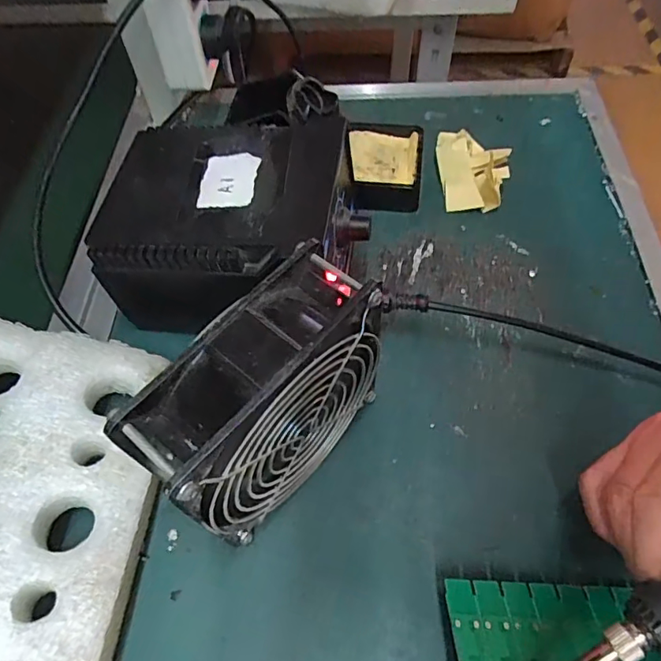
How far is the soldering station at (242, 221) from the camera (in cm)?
32.0
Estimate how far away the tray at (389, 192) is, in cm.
39.5
